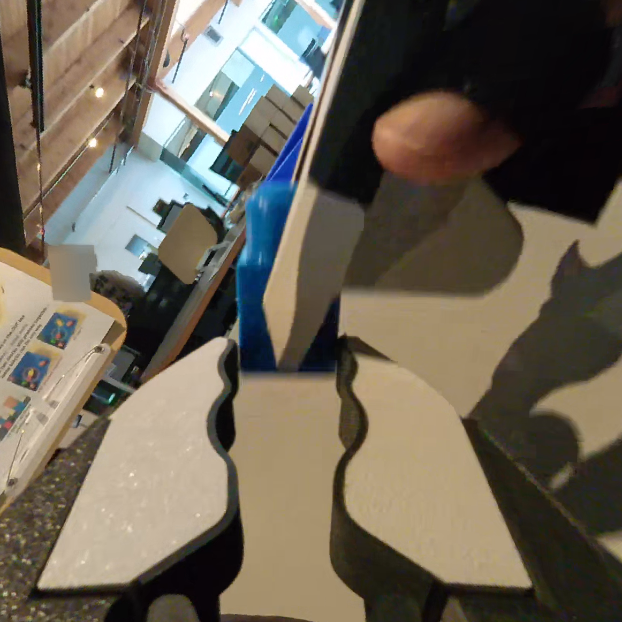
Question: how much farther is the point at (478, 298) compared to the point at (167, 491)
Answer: 166 mm.

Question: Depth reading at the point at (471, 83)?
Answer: 88 mm.

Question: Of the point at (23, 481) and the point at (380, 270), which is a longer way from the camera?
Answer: The point at (23, 481).

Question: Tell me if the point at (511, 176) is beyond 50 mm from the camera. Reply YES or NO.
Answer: YES.

